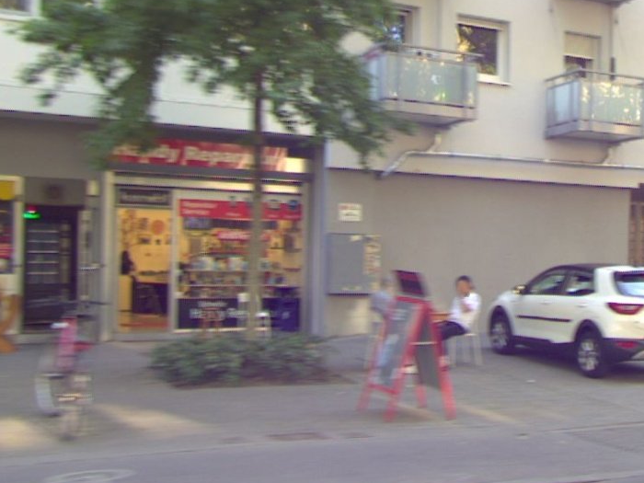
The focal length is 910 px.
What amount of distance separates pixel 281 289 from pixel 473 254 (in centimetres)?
369

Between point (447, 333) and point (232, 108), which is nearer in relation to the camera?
point (447, 333)

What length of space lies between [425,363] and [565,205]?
32.7ft

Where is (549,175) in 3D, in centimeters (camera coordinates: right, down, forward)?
(456, -128, 1769)

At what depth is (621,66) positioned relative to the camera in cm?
1816

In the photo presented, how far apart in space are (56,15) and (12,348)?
542 cm

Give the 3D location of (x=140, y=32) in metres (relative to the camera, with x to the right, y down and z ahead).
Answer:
(-1.95, -2.20, 10.50)

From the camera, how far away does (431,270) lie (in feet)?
55.9

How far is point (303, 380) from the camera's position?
10.6 meters

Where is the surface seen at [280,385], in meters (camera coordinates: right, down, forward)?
(-0.44, 1.52, 10.16)

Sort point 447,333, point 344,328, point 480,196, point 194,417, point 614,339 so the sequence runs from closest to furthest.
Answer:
point 194,417, point 614,339, point 447,333, point 344,328, point 480,196

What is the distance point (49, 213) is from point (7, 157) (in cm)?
203

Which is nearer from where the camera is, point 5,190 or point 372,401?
point 372,401

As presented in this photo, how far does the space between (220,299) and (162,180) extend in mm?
2241

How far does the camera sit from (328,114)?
10490 millimetres

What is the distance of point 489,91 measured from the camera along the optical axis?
674 inches

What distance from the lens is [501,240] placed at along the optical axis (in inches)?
689

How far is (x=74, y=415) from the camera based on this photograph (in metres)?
7.75

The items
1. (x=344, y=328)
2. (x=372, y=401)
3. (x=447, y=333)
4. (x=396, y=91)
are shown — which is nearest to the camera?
(x=372, y=401)

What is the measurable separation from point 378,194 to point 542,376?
20.6ft

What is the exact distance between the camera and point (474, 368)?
11.7m

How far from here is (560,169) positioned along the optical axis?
57.9ft

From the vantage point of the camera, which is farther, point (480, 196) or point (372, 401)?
point (480, 196)
